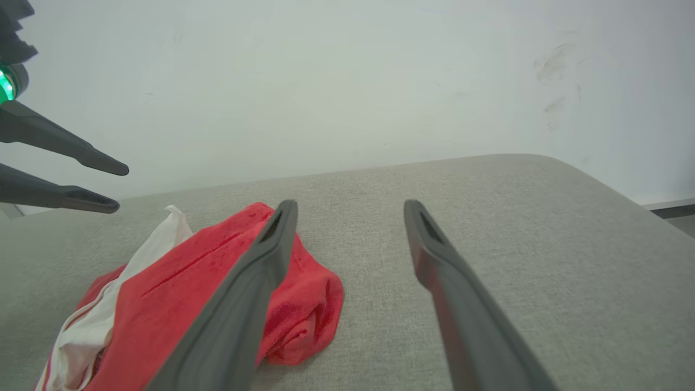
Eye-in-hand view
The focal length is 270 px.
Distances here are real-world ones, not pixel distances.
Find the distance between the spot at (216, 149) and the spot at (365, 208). 17.4 inches
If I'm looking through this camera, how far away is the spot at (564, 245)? 9.7 inches
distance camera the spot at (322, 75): 20.9 inches
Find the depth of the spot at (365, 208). 12.9 inches
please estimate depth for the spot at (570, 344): 6.8 inches
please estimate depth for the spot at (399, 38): 19.7 inches
